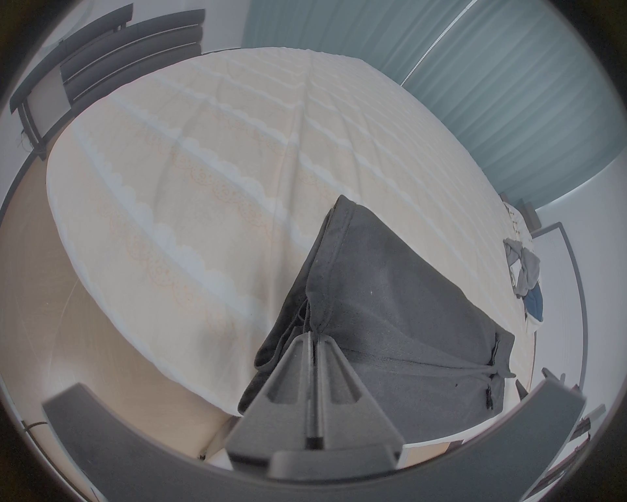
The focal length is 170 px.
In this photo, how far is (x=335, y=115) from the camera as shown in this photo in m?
0.225

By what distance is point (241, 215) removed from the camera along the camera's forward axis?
124 mm

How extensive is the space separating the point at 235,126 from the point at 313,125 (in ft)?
0.337

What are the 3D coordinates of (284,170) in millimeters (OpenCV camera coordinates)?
(-26, -77, 152)

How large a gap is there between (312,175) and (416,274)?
0.150 m

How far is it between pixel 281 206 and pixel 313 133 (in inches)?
4.97

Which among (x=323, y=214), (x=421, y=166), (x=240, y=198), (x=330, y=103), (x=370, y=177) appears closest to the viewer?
(x=240, y=198)

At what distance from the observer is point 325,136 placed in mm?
195

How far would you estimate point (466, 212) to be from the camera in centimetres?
31.0

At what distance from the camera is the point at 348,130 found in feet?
0.729

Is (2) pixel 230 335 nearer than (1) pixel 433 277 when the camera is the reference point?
Yes

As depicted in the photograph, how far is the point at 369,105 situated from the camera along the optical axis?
30.4 centimetres

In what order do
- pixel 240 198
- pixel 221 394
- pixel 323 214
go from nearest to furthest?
1. pixel 221 394
2. pixel 240 198
3. pixel 323 214

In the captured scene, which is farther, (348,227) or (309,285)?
(348,227)

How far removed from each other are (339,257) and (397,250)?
0.225 ft

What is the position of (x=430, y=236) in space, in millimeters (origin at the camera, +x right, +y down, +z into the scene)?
(169, -22, 211)

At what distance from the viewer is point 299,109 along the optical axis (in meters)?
0.194

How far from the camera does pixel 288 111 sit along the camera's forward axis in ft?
0.619

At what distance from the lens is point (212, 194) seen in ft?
0.393

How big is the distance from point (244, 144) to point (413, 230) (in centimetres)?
22.0

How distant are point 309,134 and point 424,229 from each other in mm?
198

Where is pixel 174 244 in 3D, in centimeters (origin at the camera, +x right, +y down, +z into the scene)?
(-9.6, -0.5, 9.9)

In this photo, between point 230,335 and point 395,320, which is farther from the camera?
point 395,320
